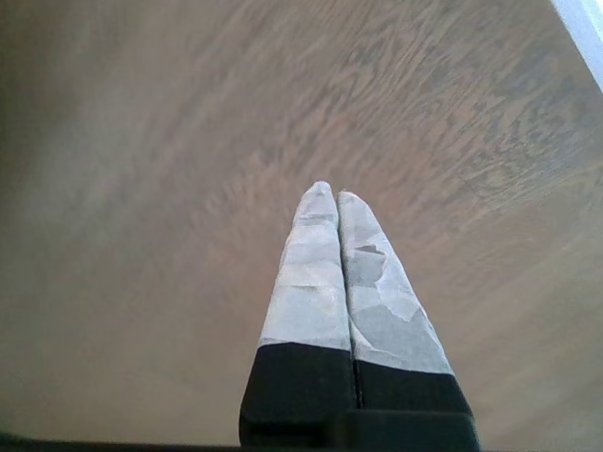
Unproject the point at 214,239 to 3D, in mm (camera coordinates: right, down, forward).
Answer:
(-127, 19, 618)

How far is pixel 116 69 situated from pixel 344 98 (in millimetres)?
262

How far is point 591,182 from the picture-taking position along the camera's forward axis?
67.9 cm

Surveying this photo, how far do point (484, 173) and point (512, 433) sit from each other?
0.847 metres

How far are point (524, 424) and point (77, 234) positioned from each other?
1143 mm

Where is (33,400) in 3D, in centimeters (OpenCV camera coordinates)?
(-49.2, 32.1, 77.3)

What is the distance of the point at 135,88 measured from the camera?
1.573ft

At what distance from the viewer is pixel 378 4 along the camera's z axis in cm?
47.3

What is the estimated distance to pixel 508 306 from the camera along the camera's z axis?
822 millimetres

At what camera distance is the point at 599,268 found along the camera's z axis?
80.0cm

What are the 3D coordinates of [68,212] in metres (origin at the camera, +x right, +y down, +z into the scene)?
(-0.306, -0.018, 0.557)

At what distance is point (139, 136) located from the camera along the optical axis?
0.511 meters

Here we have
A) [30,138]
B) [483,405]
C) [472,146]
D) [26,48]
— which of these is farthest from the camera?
[483,405]

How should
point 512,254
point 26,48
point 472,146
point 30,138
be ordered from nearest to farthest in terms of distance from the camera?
point 26,48, point 30,138, point 472,146, point 512,254

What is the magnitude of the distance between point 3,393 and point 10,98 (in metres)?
0.562

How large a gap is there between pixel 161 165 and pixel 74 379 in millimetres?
471

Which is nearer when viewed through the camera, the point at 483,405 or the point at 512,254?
the point at 512,254

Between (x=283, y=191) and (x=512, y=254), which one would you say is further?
(x=512, y=254)

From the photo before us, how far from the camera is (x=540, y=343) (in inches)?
35.81

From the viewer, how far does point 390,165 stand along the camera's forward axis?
23.47 inches

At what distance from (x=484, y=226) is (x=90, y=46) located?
1.976 feet

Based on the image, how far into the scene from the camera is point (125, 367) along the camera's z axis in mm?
754

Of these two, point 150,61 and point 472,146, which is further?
point 472,146
